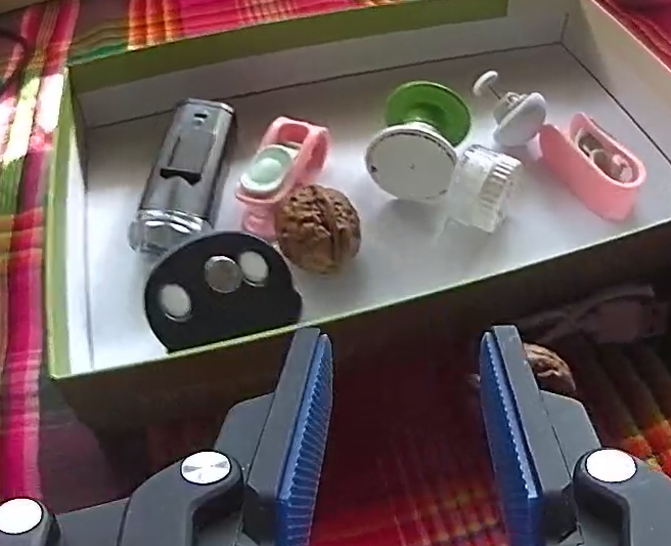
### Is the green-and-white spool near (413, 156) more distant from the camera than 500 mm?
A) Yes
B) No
B) No

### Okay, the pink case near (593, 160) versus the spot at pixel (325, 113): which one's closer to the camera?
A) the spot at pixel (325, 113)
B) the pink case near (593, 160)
B) the pink case near (593, 160)

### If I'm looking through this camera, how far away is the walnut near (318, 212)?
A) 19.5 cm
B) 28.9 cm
A) 19.5 cm

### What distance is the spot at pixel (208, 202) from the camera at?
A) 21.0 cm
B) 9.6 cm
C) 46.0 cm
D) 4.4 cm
A) 21.0 cm

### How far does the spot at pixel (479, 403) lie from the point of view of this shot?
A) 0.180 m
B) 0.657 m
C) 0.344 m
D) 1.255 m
A) 0.180 m

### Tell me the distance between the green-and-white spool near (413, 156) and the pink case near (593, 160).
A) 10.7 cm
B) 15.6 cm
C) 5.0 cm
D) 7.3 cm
D) 7.3 cm

